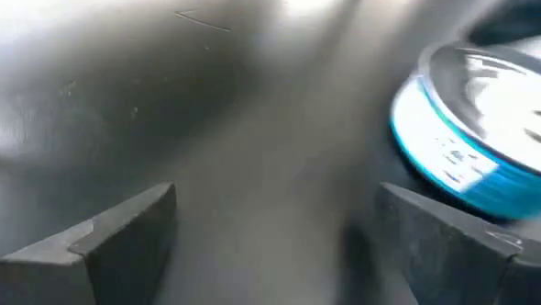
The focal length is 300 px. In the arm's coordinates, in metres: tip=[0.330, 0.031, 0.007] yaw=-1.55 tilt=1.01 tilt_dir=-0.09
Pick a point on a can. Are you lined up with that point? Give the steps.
Can: at (466, 108)
Where the gripper would land if lowered vertically: (270, 208)
Gap right in the image ~ 0.071 m
Gap up in the image ~ 0.030 m
Image right, in the arm's axes = (cos(yaw), sin(yaw)) = (cos(-1.55), sin(-1.55)) = (0.021, -1.000)
Image up, in the arm's axes = (-sin(yaw), cos(yaw)) = (1.000, 0.021)
Move = gap right * image right + gap up * image up = 0.071 * (0.021, -1.000) + 0.030 * (1.000, 0.021) = (0.031, -0.070) m
Target = tip + move = (0.330, 0.031) + (0.031, -0.070) = (0.361, -0.039) m
Distance to move = sqrt(0.031**2 + (-0.070)**2) = 0.077 m
Lined up (within 0.02 m)? 0.077 >= 0.02, so no
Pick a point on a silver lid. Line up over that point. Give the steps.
Silver lid: at (482, 84)
Where the gripper would land if lowered vertically: (270, 208)
Gap right in the image ~ 0.087 m
Gap up in the image ~ 0.046 m
Image right, in the arm's axes = (cos(yaw), sin(yaw)) = (cos(-1.55), sin(-1.55)) = (0.021, -1.000)
Image up, in the arm's axes = (-sin(yaw), cos(yaw)) = (1.000, 0.021)
Move = gap right * image right + gap up * image up = 0.087 * (0.021, -1.000) + 0.046 * (1.000, 0.021) = (0.048, -0.086) m
Target = tip + move = (0.330, 0.031) + (0.048, -0.086) = (0.378, -0.055) m
Distance to move = sqrt(0.048**2 + (-0.086)**2) = 0.098 m
Lined up to begin with (within 0.02 m)? 0.098 >= 0.02, so no
